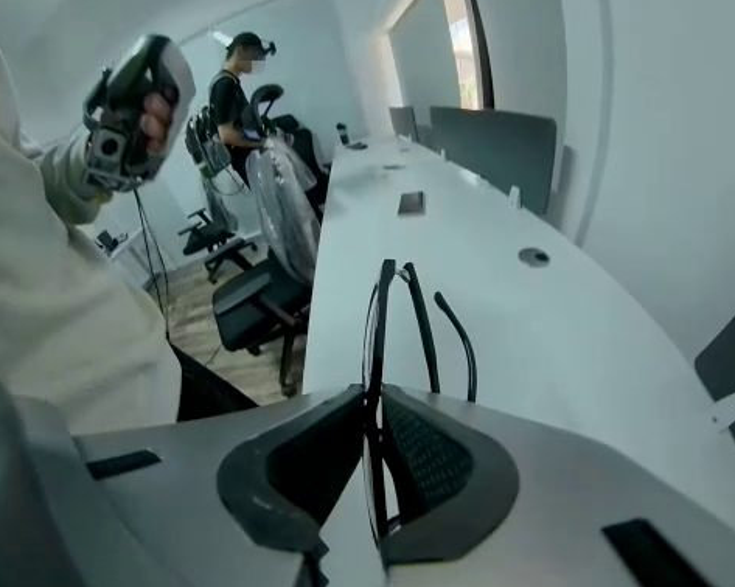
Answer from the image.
Where in the image can you see a white desk? Write "null" for anything that's not in the picture. -> (x=571, y=340)
